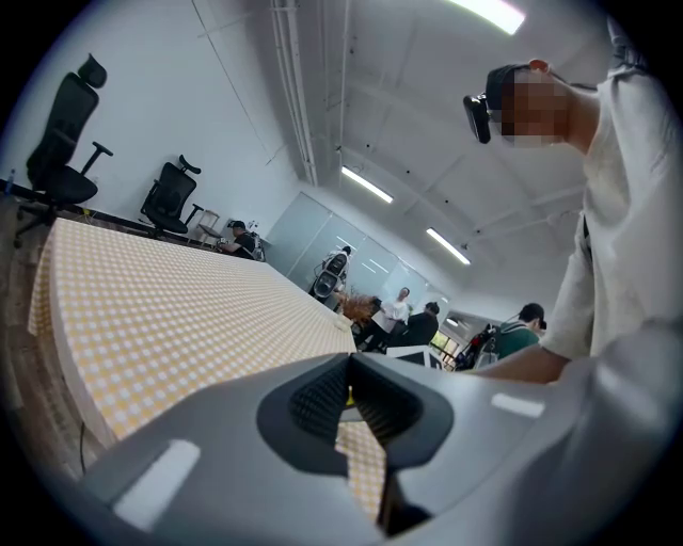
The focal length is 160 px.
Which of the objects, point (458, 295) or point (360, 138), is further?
point (458, 295)

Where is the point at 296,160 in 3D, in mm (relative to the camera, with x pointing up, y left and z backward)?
(2587, 1141, -3237)

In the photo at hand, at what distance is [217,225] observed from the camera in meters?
2.368

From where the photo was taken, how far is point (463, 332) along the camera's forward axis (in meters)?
5.202

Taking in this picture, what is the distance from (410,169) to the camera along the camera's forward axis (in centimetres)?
287.6

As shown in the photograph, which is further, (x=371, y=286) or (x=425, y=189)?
(x=371, y=286)

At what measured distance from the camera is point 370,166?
3277mm

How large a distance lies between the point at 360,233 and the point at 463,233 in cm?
242.2

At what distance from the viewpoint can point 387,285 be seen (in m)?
3.931

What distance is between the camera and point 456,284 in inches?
160.71

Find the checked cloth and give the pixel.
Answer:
[161,308]

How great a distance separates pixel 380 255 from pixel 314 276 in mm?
1701

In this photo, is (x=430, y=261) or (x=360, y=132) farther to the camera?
(x=430, y=261)

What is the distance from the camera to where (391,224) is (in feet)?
13.114

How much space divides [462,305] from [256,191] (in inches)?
222.15

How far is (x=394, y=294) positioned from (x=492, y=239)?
107.08 inches

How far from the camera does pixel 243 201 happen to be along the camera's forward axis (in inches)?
103.42

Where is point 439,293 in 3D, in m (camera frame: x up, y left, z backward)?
(-0.626, -2.576, -4.022)
